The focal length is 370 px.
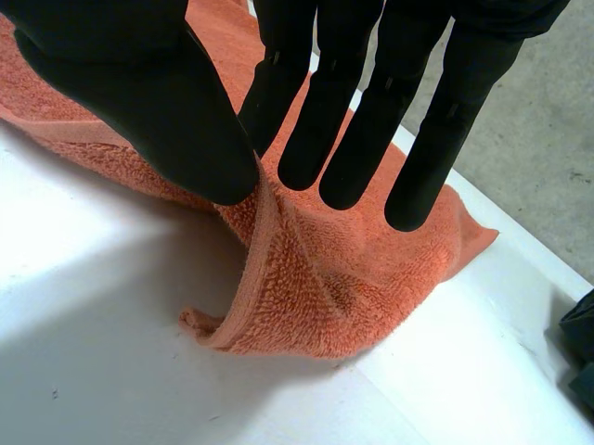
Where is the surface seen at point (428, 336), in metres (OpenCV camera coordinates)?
(0.081, 0.071, 0.220)

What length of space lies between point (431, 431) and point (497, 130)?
0.55 metres

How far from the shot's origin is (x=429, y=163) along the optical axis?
12.1 centimetres

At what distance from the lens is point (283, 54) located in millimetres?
130

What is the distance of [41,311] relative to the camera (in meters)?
0.12

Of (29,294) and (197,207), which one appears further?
(197,207)

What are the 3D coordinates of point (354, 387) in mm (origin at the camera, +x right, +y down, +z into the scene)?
(27, 75, 162)

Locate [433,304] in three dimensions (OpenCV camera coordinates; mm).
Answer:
(96, 59, 251)

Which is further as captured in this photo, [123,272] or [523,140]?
[523,140]

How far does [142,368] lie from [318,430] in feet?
0.23

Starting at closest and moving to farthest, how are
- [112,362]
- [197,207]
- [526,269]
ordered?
[112,362]
[197,207]
[526,269]

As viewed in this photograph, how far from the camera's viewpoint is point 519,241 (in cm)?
51.4

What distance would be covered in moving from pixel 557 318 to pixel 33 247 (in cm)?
43.3

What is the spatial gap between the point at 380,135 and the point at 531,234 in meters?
0.59

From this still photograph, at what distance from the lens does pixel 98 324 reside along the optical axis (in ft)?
0.41

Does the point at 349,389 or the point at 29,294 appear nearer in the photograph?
the point at 29,294

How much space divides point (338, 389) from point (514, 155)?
0.57 m

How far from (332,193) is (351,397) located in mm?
90

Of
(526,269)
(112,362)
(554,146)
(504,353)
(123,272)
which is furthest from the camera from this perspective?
(554,146)

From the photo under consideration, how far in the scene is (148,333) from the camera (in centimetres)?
13.0

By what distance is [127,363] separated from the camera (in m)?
0.12

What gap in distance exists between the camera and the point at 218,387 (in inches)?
5.08

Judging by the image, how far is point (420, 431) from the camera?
0.16 meters
